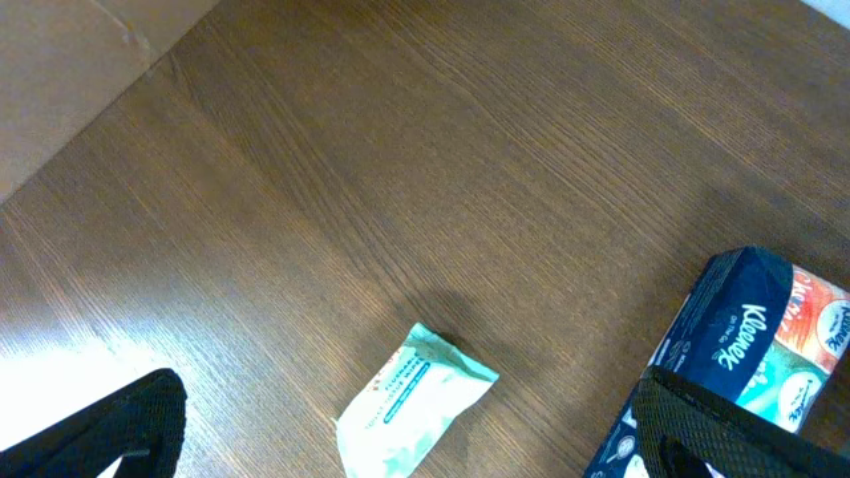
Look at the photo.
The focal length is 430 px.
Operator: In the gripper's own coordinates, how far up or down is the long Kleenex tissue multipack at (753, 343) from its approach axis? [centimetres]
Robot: 10 down
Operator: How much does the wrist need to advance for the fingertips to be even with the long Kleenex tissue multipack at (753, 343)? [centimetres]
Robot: 13
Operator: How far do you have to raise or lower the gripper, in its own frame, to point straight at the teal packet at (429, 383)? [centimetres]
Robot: 14 down
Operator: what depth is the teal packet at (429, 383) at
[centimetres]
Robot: 29
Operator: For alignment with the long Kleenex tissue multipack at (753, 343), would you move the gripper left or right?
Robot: right
